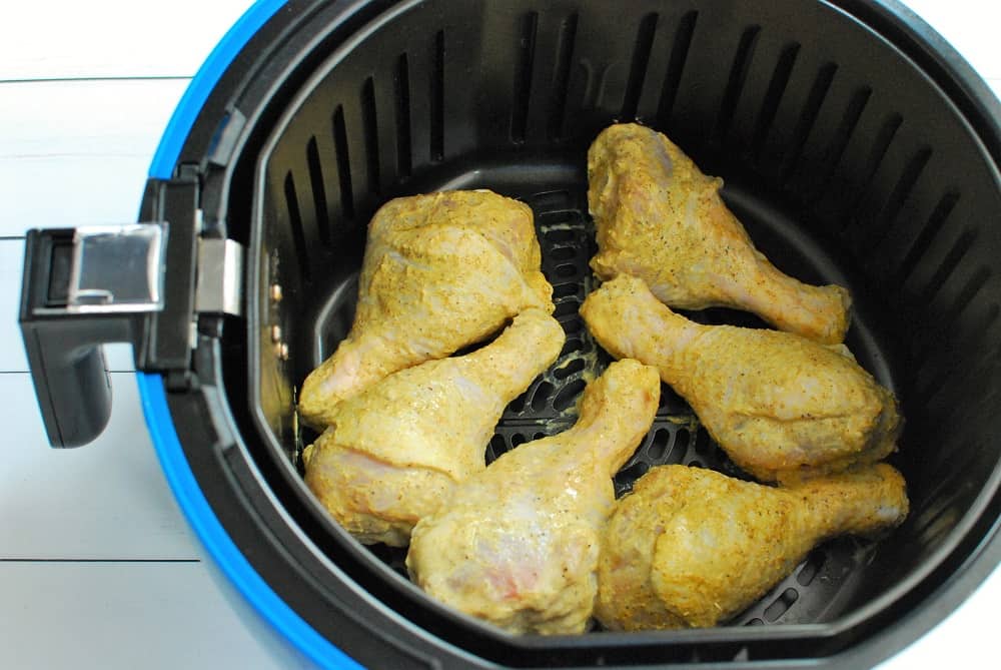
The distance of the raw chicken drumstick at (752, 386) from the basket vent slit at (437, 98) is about 16.7 centimeters.
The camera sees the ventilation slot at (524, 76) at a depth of 59.8 centimeters.
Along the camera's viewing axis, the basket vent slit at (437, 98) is 59.3 centimeters out.
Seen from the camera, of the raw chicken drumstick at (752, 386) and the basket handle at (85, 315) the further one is the raw chicken drumstick.
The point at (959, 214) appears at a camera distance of 54.8 centimeters.
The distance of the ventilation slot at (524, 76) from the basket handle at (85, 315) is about 22.0 centimeters.
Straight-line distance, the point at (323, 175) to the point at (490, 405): 10.7 centimeters.
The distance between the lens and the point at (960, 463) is 53.3 centimeters.
